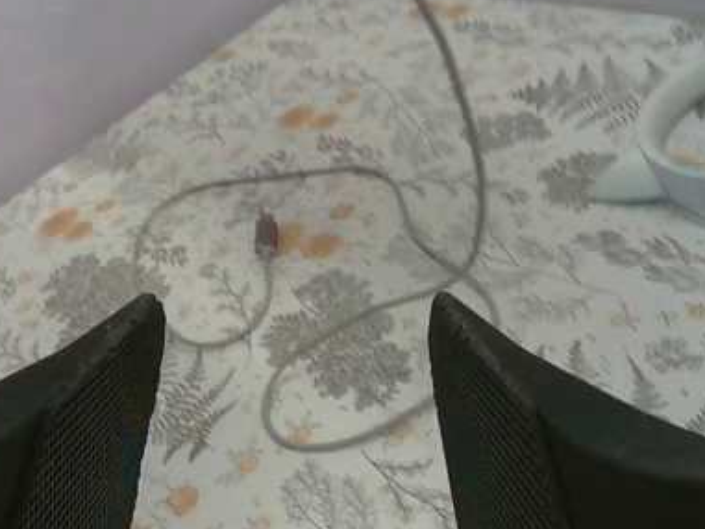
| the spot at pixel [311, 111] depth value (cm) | 71.4 |
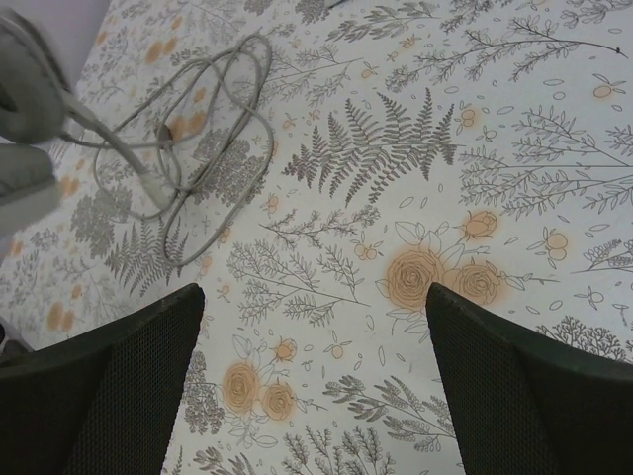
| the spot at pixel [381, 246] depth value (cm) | 28.8 |
